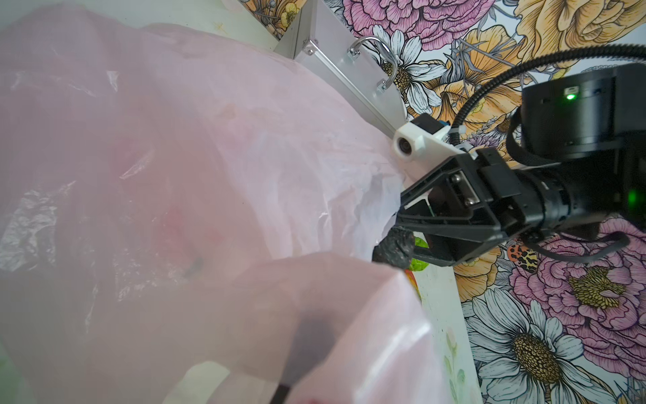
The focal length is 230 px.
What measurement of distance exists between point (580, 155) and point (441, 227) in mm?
143

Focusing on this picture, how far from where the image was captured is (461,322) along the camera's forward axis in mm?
687

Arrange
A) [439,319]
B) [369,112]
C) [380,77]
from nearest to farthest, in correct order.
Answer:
[369,112]
[380,77]
[439,319]

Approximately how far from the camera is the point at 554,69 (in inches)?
22.23

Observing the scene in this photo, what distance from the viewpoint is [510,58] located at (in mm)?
555

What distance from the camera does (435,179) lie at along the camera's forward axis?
7.70 inches

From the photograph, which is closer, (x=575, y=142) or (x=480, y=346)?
(x=575, y=142)

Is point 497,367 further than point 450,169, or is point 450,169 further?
point 497,367

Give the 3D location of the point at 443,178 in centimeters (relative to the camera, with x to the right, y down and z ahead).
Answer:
(11.1, -1.4, 19.6)

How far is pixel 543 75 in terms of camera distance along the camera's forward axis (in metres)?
0.578

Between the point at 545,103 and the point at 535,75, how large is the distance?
554 mm

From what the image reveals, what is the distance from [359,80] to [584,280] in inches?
31.36

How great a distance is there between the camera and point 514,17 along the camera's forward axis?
494mm

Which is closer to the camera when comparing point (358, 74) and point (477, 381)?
point (358, 74)

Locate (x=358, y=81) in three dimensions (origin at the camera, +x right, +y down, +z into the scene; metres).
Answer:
(0.065, -0.164, 0.349)

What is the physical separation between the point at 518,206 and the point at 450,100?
23.40 inches

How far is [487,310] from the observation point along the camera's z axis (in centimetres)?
72.7

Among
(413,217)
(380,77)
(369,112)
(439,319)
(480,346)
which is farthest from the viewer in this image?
(480,346)

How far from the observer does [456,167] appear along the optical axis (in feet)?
0.633

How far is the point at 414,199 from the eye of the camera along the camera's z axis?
0.199 metres

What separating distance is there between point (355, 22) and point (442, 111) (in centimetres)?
35.3

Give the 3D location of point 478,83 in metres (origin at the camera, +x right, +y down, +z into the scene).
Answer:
(0.439, -0.282, 0.608)

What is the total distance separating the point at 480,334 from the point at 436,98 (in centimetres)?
69.8
